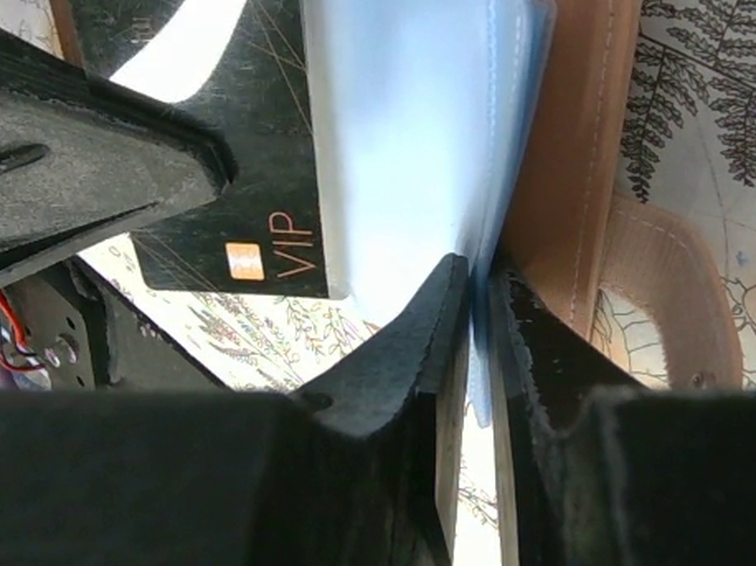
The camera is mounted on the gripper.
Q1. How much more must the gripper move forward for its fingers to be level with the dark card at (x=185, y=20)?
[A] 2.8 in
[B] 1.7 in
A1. [B] 1.7 in

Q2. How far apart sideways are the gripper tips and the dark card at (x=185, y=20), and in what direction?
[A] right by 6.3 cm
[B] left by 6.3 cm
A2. [B] left by 6.3 cm

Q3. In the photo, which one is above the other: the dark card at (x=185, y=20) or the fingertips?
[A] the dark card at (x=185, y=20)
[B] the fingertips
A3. [A] the dark card at (x=185, y=20)

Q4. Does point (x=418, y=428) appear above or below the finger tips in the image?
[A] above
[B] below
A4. [B] below

